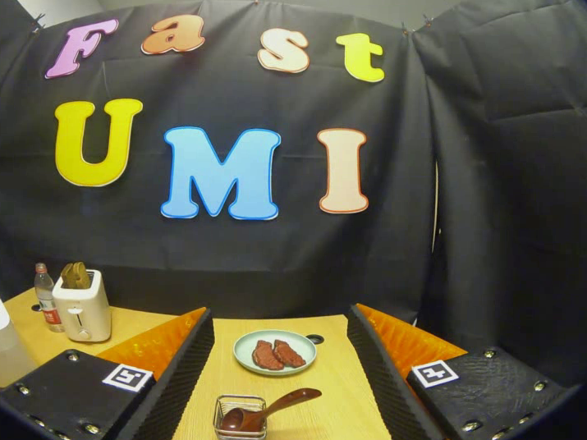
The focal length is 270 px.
The depth of the surface at <83, 170> is 612 millimeters.
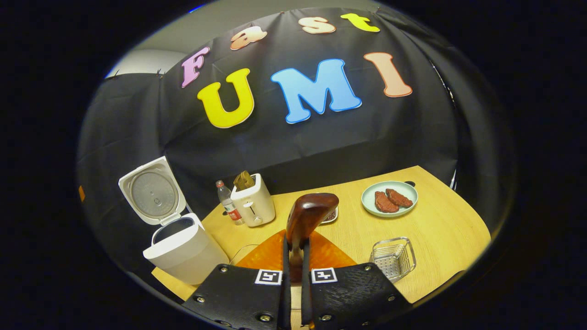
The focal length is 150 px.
The depth of the surface at <354, 120> is 564 millimeters.
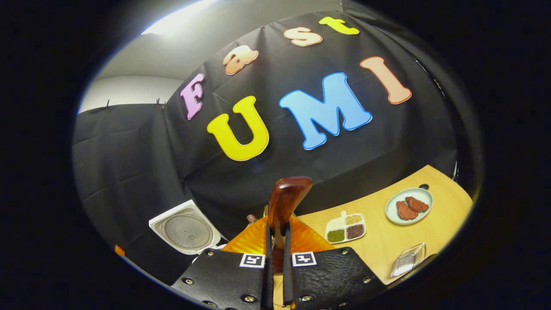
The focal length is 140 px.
The depth of the surface at <387, 114> is 441 millimeters.
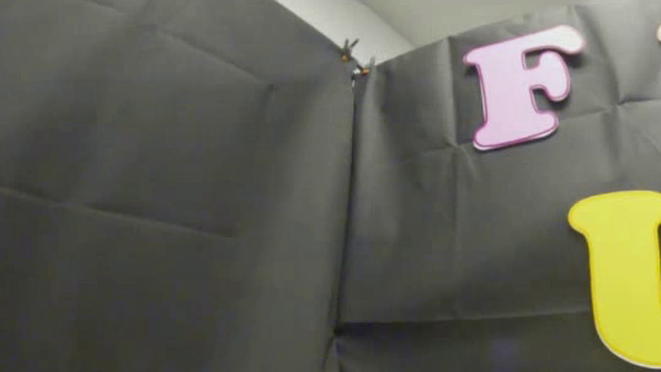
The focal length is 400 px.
The depth of the surface at <344, 187> is 1067 millimeters.
